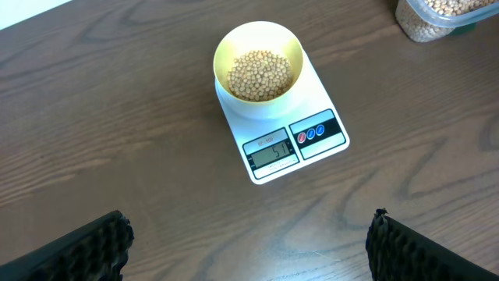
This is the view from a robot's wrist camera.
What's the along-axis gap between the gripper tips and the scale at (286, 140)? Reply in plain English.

About 25.6cm along the axis.

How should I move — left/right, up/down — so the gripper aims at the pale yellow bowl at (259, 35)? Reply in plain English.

Jog 1.1cm right and 4.8cm up.

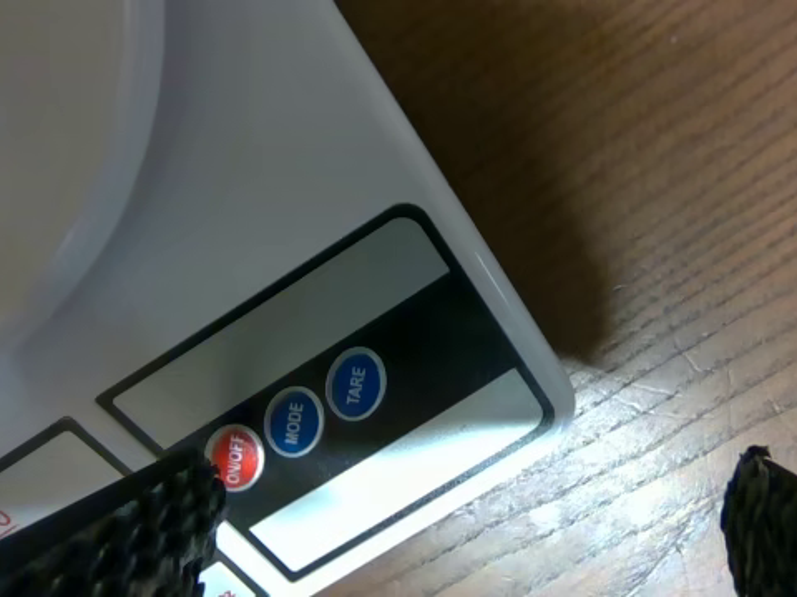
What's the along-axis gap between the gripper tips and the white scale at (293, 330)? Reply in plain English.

About 1.3cm along the axis.

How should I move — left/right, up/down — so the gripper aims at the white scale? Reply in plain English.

Jog 3.2cm left and 2.5cm up.

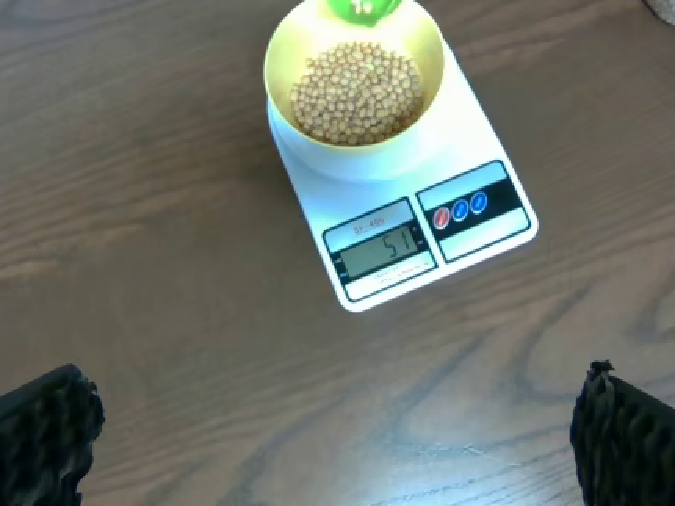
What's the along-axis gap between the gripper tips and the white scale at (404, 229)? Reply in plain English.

About 25.4cm along the axis.

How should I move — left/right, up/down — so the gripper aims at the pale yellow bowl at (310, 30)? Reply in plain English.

Jog 2.1cm left and 3.7cm up.

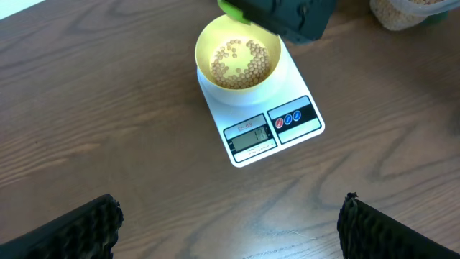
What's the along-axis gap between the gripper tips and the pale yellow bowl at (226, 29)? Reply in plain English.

About 31.1cm along the axis.

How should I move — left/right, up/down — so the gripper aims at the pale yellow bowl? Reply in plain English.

Jog 0.9cm left and 5.2cm up.

